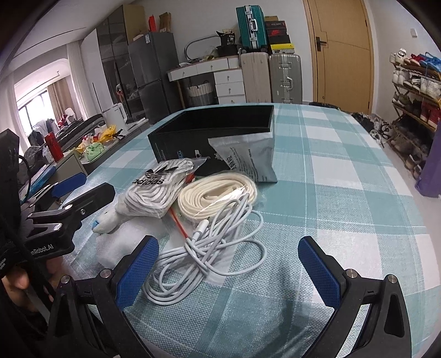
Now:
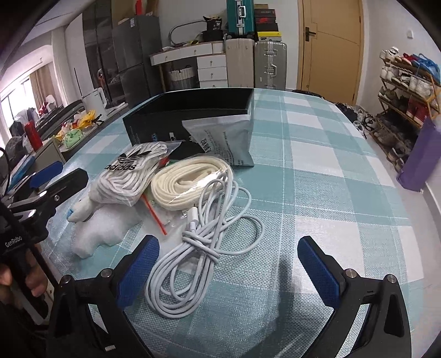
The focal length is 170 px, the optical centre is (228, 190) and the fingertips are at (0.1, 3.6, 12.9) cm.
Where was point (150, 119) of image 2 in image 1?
[176, 137]
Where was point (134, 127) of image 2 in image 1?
[159, 144]
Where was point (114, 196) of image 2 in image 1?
[143, 209]
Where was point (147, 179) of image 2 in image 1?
[175, 193]
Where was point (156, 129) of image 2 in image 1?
[181, 147]
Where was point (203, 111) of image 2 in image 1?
[227, 129]
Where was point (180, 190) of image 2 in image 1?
[206, 204]
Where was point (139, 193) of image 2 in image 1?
[167, 206]
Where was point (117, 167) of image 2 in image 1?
[144, 181]
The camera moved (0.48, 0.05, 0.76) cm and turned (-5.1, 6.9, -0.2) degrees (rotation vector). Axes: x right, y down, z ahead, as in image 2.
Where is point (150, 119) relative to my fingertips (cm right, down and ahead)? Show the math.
Match in image 1: (176, 137)
Lens distortion: too large to triangulate
Estimated depth ≈ 19.0 cm
Right of the camera ≈ -10.2 cm
Down from the camera ≈ -9.2 cm
Offset = (right, down, depth) - fingertips = (-10.2, -9.2, 19.0) - (0.1, 3.6, 12.9) = (-10.3, -12.8, 6.1) cm
Is that point where the fingertips would close? no
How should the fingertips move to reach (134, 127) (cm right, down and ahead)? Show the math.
Match in image 1: (159, 144)
Lens distortion: too large to triangulate
Estimated depth ≈ 20.2 cm
Right of the camera ≈ -13.5 cm
Down from the camera ≈ -9.0 cm
Offset = (right, down, depth) - fingertips = (-13.5, -9.0, 20.2) - (0.1, 3.6, 12.9) = (-13.6, -12.6, 7.3) cm
Is that point where the fingertips would close? no
